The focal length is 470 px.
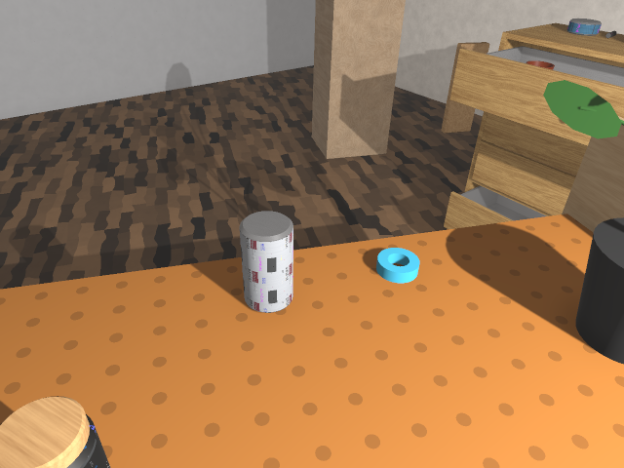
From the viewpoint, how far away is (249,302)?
2.014ft

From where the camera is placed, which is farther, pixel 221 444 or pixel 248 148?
pixel 248 148

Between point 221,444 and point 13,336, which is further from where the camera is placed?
point 13,336

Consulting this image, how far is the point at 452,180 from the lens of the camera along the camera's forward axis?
91.80 inches

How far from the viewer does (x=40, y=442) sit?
0.309 metres

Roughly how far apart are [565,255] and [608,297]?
22.5 cm

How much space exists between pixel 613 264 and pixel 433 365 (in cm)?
22.6

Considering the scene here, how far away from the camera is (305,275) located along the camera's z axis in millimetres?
683

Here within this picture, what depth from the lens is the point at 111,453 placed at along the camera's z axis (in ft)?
1.473

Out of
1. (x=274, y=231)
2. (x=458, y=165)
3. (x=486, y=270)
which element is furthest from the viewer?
(x=458, y=165)

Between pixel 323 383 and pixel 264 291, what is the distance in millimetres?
137

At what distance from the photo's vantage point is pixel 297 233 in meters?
1.902

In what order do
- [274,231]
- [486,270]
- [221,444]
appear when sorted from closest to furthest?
[221,444], [274,231], [486,270]

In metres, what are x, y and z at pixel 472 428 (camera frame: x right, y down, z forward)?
(0.166, 0.201, 0.482)

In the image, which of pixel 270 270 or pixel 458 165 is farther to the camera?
pixel 458 165

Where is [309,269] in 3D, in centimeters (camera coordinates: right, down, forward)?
(-0.4, 5.3, 69.4)

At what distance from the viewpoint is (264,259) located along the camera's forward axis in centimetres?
56.2

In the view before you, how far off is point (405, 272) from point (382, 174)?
1761 mm

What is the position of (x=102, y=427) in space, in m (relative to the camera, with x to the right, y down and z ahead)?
(-0.211, 0.196, 0.472)

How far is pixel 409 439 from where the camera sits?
0.470m

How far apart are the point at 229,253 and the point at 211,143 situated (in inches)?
41.80

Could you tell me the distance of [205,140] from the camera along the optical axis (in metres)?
2.662

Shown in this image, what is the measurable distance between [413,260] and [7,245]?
1708 millimetres
